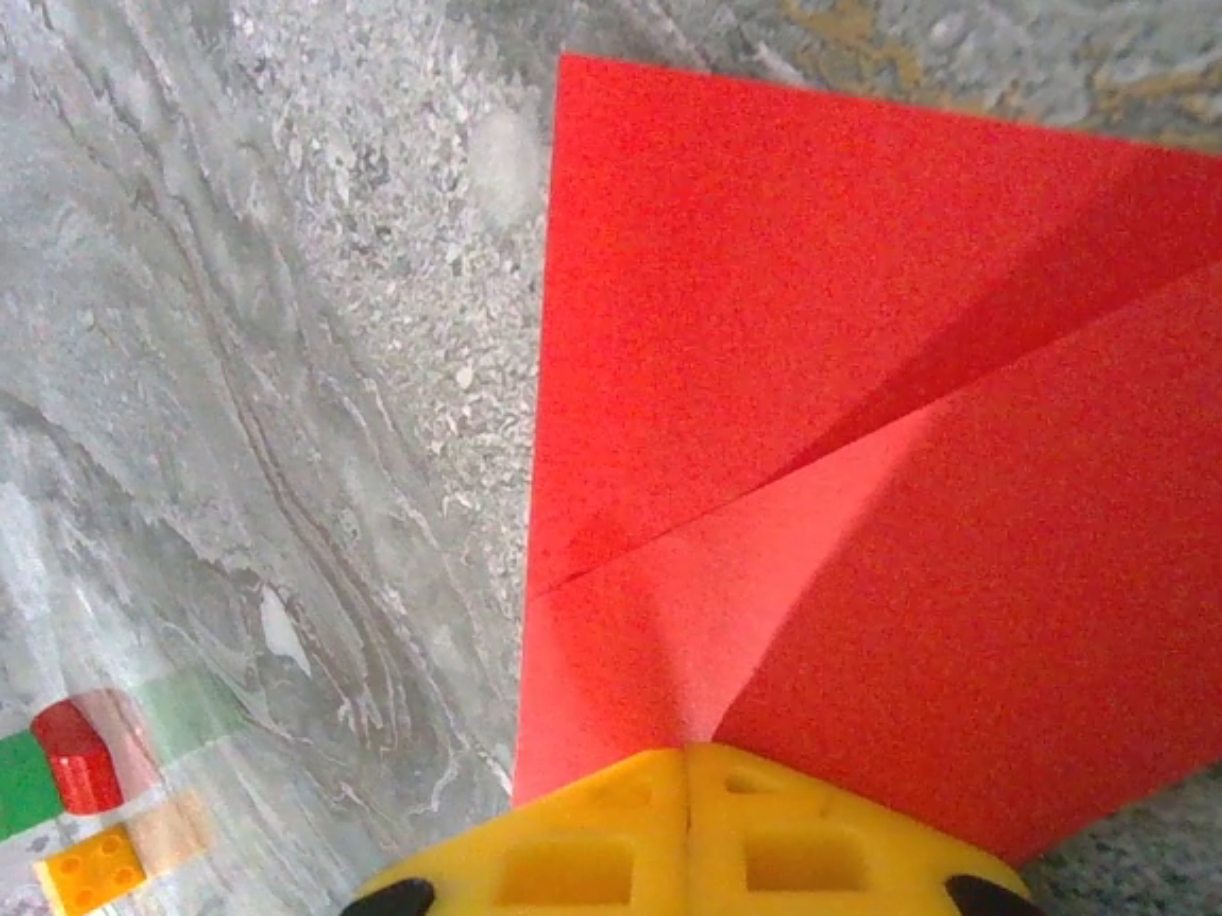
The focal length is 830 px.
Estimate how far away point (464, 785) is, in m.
0.136
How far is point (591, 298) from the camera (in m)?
0.081
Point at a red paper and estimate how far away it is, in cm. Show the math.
Pixel: (999, 604)
Edge pixels: (909, 811), (990, 121)
Apparent size = √((990 − 909)² + (811 − 121)²) = 695 px
True size ≈ 5.6 cm
Distance = focal length × true size ÷ apparent size = 830 × 5.6 ÷ 695 = 6.7 cm
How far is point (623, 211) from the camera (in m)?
0.076
